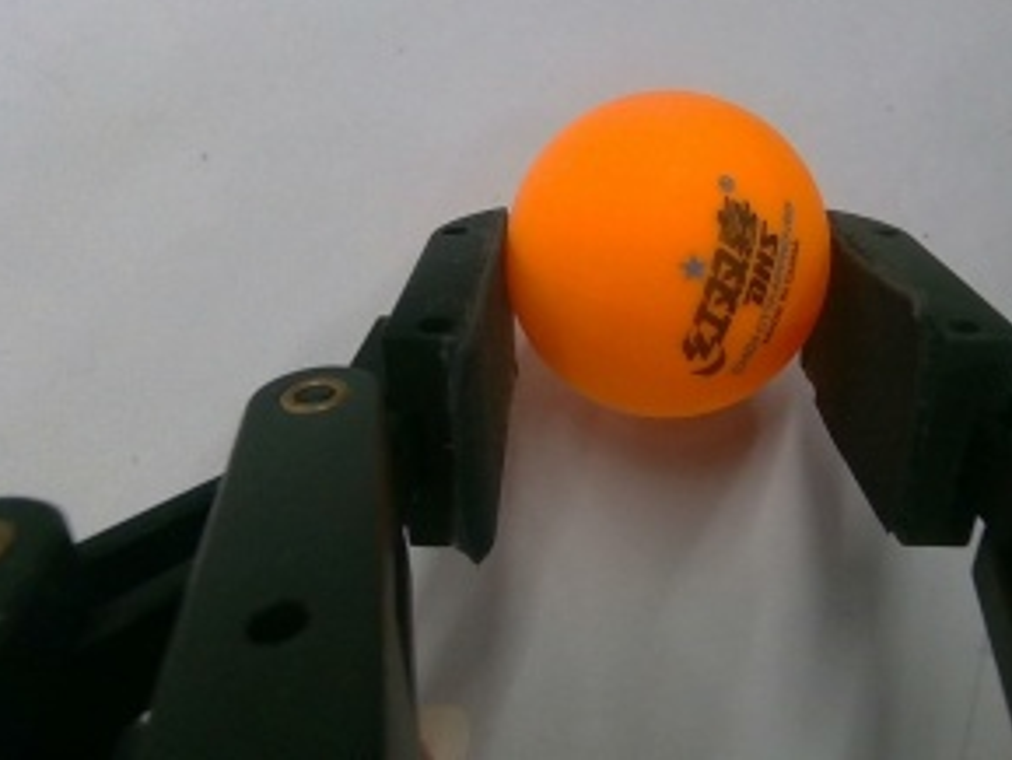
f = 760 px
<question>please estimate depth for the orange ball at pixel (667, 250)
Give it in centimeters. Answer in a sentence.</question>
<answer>The camera is separated from the orange ball at pixel (667, 250) by 7.0 cm.</answer>
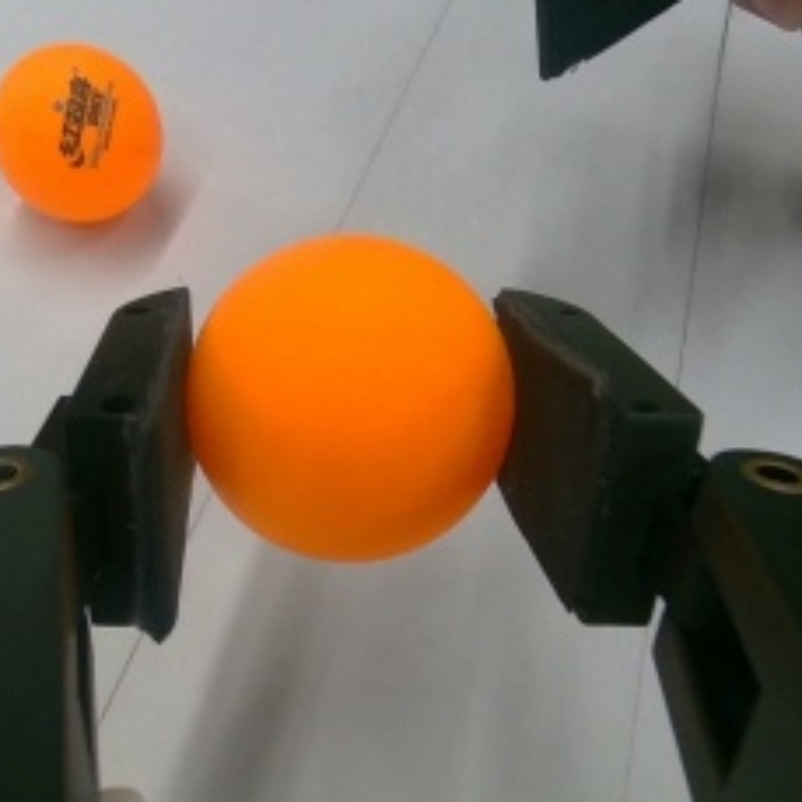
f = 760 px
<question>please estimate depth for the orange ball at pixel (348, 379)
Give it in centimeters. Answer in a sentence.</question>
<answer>The camera is separated from the orange ball at pixel (348, 379) by 7.1 cm.</answer>
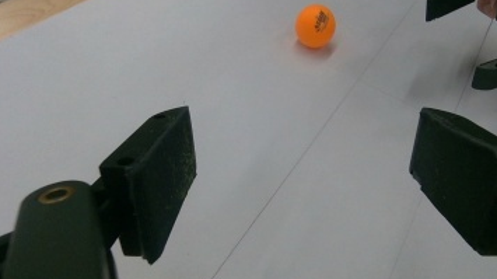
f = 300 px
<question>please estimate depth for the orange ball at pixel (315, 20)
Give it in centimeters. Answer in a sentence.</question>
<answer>The camera is separated from the orange ball at pixel (315, 20) by 28.6 cm.</answer>
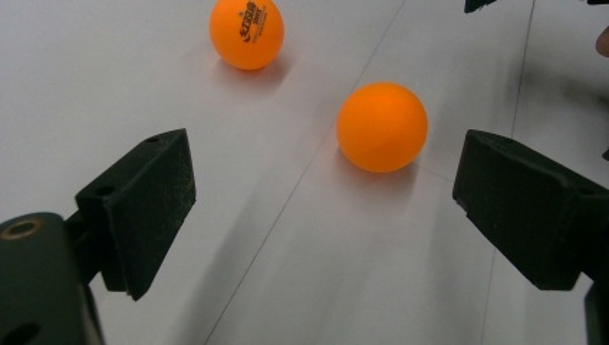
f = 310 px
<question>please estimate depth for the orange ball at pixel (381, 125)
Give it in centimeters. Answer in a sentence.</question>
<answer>The camera is separated from the orange ball at pixel (381, 125) by 12.5 cm.</answer>
